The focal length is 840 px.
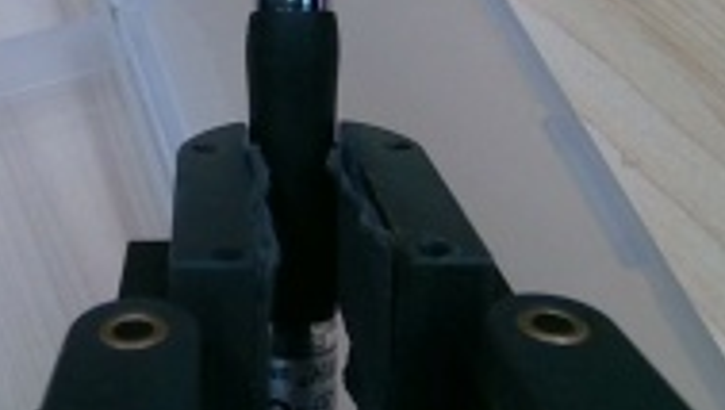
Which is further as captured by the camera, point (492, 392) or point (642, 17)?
point (642, 17)

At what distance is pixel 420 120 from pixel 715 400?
0.259ft

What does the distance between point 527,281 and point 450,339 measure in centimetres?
10.3

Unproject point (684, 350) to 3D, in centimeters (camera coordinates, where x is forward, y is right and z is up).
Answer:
(17.9, 6.2, -2.8)

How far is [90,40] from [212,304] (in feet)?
0.421

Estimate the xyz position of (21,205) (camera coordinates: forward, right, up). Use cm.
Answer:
(16.7, -7.1, 0.0)

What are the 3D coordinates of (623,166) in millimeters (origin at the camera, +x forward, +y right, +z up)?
(194, 56, 9)

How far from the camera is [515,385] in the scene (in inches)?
2.71

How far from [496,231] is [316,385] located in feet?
0.303

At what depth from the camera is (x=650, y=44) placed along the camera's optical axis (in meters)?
0.209

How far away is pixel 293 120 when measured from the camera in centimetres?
9.5

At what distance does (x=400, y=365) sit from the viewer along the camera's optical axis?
8.0cm

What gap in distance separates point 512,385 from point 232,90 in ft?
0.424

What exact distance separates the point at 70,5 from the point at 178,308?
0.138 meters

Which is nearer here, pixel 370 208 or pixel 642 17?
pixel 370 208

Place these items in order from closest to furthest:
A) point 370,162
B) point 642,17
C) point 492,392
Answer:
point 492,392 < point 370,162 < point 642,17

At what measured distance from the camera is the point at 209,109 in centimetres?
18.3

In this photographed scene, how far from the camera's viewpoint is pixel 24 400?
0.499ft

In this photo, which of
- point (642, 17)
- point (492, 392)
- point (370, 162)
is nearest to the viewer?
point (492, 392)

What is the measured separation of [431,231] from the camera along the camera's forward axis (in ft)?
0.270

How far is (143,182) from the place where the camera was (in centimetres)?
17.3

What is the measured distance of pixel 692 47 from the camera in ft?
0.689
